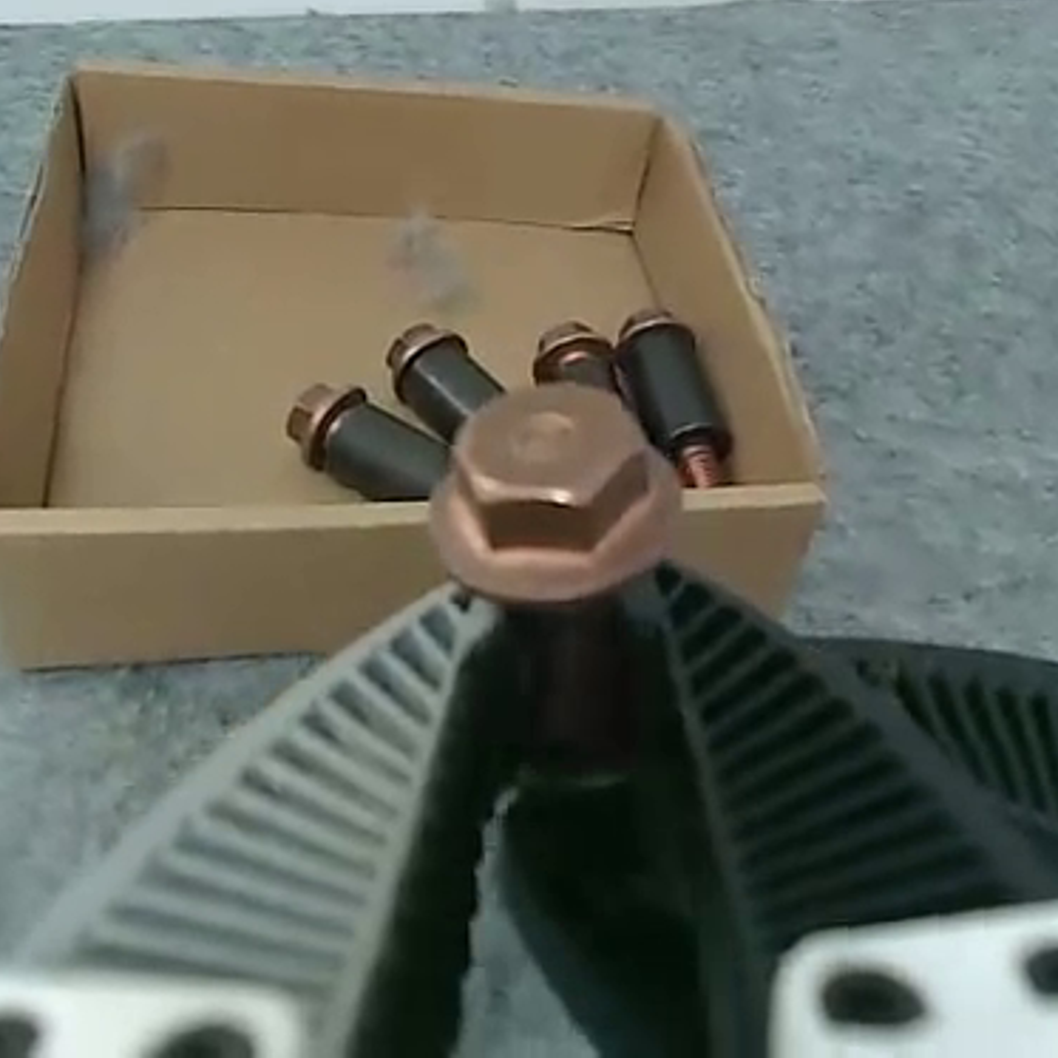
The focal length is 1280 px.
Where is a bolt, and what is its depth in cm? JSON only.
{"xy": [560, 486], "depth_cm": 10.9}
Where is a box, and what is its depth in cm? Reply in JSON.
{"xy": [270, 577], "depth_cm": 24.4}
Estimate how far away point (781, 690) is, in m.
0.100
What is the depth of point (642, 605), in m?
0.116
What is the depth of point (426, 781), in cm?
9.3
